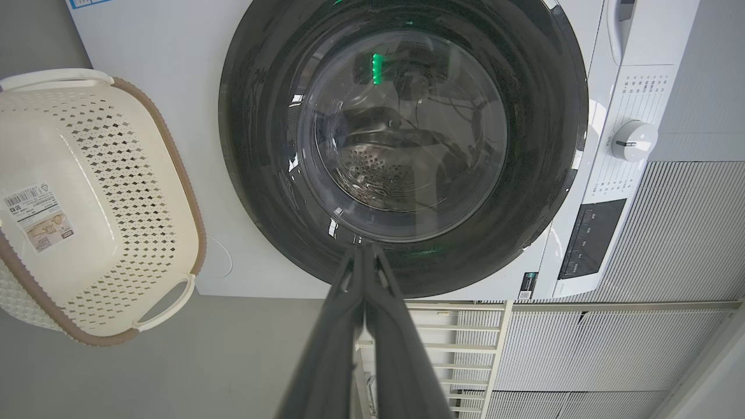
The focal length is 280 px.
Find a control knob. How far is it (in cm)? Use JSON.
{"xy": [632, 139], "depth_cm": 32.7}
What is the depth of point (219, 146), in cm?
40.8
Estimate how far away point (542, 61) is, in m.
0.297
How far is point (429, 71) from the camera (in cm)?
35.1
